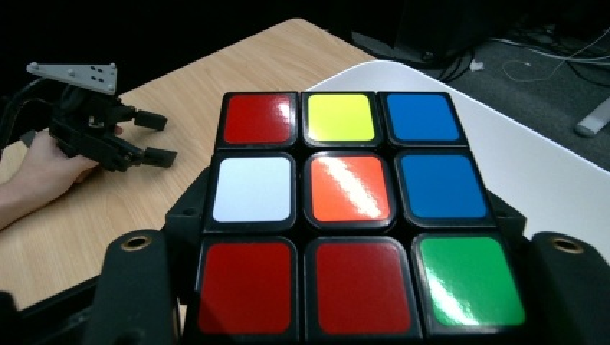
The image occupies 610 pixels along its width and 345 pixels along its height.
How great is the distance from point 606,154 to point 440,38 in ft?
2.710

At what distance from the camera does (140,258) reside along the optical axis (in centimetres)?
6.3

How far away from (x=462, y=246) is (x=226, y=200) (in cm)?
5.4

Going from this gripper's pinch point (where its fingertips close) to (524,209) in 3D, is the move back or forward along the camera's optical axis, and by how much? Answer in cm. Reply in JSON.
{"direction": "forward", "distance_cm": 13.8}

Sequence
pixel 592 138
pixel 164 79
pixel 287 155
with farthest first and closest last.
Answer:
pixel 592 138, pixel 164 79, pixel 287 155

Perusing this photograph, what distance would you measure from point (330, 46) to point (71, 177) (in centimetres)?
45.4

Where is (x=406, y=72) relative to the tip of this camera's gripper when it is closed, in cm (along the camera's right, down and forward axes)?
(8.2, -9.5, 16.4)

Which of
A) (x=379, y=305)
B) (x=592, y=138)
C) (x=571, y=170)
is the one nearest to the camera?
(x=379, y=305)

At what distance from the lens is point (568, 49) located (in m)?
1.676

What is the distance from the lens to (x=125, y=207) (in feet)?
1.253

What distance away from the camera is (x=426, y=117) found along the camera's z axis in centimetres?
8.9

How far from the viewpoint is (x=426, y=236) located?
0.225ft

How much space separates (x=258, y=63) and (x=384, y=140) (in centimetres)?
51.8

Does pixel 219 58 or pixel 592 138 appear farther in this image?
pixel 592 138

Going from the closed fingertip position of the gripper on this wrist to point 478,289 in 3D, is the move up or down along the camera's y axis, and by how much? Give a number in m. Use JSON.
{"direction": "down", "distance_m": 0.017}

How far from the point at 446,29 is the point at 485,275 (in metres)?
1.667

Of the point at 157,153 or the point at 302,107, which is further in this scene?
the point at 157,153

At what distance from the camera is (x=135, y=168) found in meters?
0.421

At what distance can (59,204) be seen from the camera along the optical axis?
39.0 centimetres

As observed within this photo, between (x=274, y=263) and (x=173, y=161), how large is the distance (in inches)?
15.73

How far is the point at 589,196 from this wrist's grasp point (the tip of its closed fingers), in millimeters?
205

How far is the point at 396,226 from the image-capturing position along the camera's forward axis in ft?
0.241

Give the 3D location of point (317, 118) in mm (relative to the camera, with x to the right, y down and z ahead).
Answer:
(4, -15, 89)

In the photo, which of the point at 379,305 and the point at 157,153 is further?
the point at 157,153

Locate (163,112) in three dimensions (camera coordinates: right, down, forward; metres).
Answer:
(-0.222, -0.094, 0.490)

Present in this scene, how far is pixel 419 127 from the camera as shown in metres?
0.087

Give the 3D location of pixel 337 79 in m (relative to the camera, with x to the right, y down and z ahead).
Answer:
(0.029, -0.082, 0.276)
